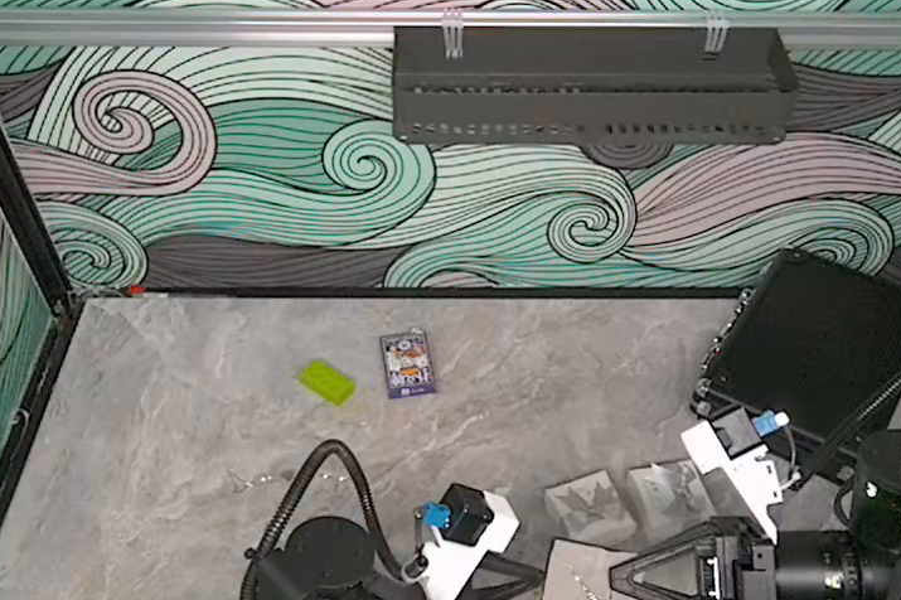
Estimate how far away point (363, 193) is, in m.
1.162
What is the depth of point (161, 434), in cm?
109.2
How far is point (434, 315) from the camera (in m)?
1.221
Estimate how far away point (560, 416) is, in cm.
110.9
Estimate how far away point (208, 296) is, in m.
1.262
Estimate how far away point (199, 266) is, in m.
1.236
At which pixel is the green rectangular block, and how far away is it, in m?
(320, 376), 1.125 m
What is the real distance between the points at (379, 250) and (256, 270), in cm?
17.0
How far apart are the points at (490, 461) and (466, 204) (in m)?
0.338
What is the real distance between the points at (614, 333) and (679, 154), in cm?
24.1
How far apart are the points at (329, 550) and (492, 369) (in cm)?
60.3
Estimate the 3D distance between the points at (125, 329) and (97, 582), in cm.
36.8
